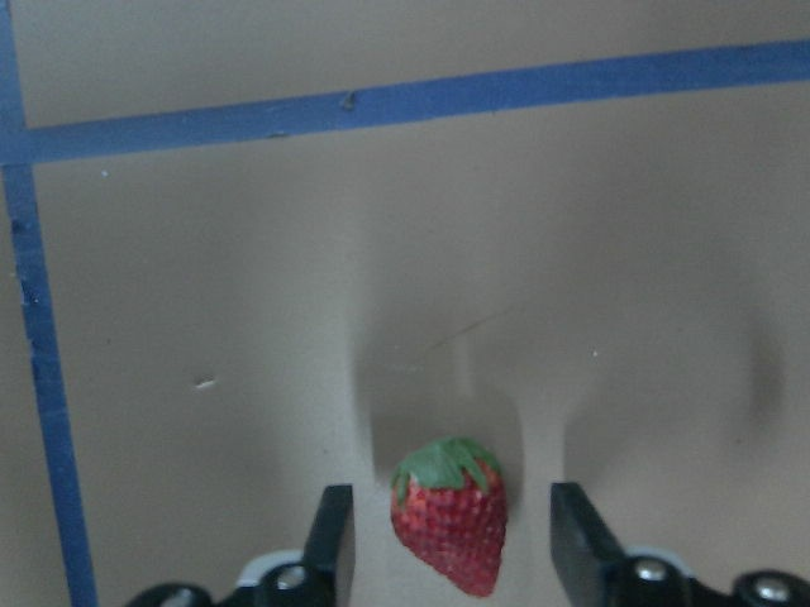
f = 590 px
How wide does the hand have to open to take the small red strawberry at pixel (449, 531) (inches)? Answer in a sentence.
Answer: To fit around the small red strawberry at pixel (449, 531), the fingers should spread 1.2 in.
